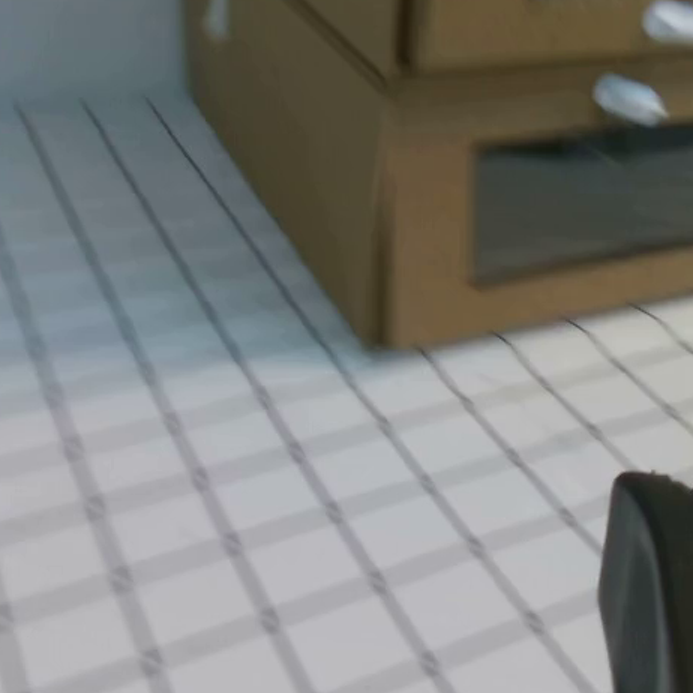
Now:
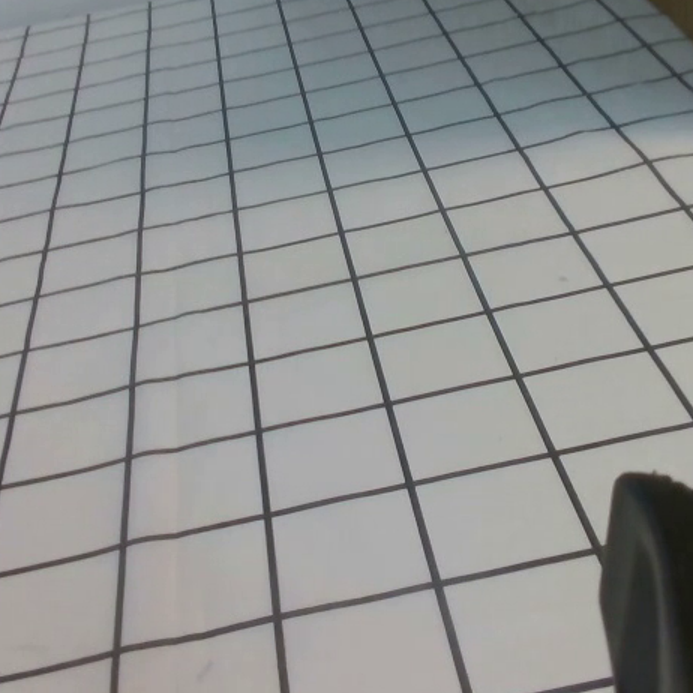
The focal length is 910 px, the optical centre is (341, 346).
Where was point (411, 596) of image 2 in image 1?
out of view
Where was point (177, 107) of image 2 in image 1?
out of view
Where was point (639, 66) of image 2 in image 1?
[259, 287]
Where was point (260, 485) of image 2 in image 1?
out of view
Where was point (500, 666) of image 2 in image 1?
out of view
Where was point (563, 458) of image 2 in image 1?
out of view
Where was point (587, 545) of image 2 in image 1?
out of view
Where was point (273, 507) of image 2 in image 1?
out of view
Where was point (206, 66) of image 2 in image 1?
out of view
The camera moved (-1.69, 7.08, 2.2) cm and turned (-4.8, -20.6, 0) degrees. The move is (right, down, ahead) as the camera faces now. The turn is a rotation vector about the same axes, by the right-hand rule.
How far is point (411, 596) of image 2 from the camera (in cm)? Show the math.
In image 1: out of view, so can't triangulate
Depth ≈ 27.1 cm
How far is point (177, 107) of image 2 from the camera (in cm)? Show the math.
In image 1: out of view, so can't triangulate
Depth ≈ 55.9 cm
